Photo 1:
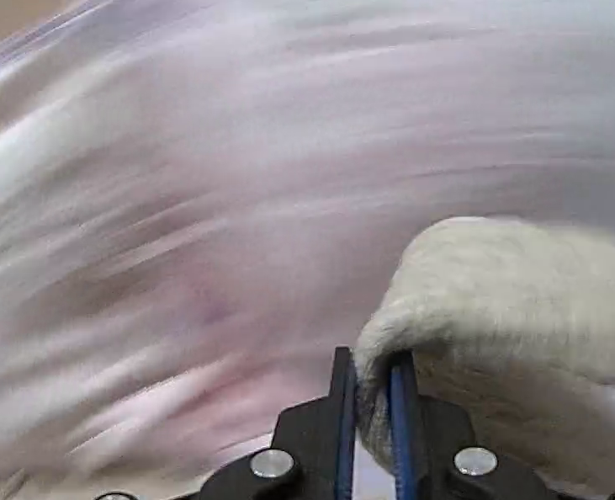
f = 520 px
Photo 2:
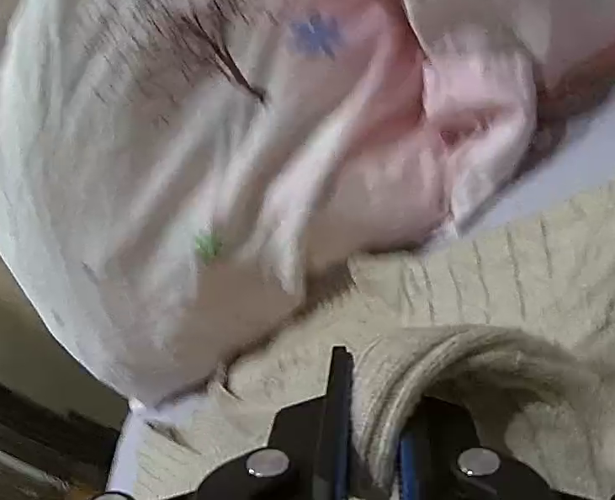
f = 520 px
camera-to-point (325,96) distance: 23.7 centimetres
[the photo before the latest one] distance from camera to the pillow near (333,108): 26.4 centimetres
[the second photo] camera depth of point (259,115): 24.7 centimetres
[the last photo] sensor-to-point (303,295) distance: 30.7 centimetres
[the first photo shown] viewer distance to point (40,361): 33.7 centimetres
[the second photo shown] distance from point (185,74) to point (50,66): 9.0 centimetres
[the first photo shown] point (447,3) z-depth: 23.4 centimetres
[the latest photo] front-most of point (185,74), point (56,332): point (185,74)
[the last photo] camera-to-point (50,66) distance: 26.0 centimetres
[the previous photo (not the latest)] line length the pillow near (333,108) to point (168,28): 14.9 centimetres
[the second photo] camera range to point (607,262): 12.6 centimetres
